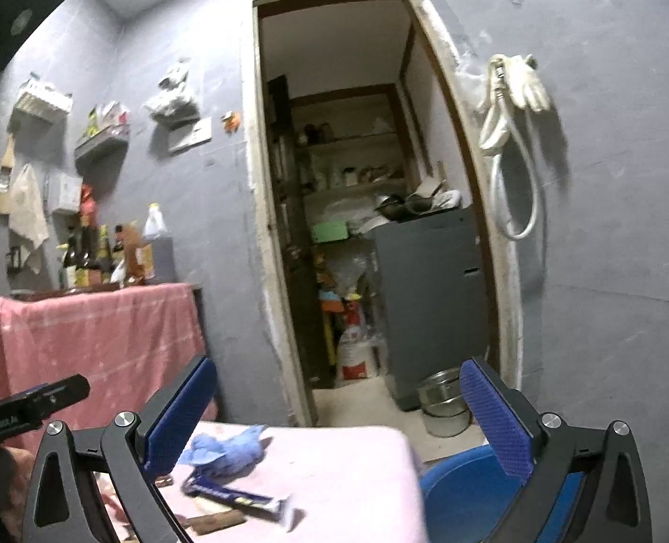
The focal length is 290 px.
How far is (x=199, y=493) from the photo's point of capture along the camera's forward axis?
0.805ft

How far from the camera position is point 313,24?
1249 mm

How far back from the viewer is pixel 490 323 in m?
0.911

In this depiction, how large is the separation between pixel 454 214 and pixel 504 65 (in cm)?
71.1

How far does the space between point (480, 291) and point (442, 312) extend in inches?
8.04

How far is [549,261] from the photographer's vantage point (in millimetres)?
712

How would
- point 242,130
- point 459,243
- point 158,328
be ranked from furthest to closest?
point 459,243, point 242,130, point 158,328

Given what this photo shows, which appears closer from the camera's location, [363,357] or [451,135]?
[451,135]

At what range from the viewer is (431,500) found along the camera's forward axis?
0.963 ft

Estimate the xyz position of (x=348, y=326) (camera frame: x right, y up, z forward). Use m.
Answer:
(0.086, -0.335, 1.767)

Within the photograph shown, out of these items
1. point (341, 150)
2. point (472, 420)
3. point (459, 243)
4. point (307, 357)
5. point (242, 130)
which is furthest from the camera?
point (341, 150)

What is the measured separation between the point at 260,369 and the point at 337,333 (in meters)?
1.009

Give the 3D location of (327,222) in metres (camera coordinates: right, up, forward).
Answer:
(-0.048, 0.341, 2.013)

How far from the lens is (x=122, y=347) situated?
17.75 inches

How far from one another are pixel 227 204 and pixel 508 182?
2.878 feet

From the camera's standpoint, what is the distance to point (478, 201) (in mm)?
873

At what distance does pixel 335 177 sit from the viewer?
2.117 meters

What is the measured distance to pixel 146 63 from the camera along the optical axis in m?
0.843

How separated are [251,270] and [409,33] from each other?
1789 millimetres

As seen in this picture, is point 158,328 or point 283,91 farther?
point 283,91

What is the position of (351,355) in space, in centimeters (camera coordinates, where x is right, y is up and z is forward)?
(10.5, -51.2, 172.5)

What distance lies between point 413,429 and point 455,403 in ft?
0.804
